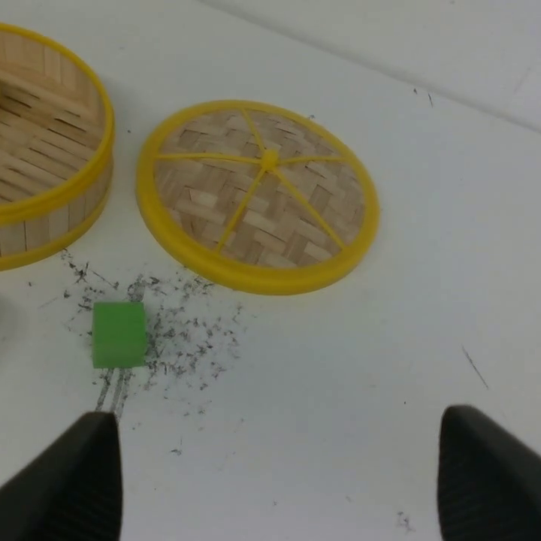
Operator: What is the 3D position of the lid relative to the camera, given as x, y, z in inches with axes x right, y forward, z up?
Robot: (0.2, 22.7, 2.9)
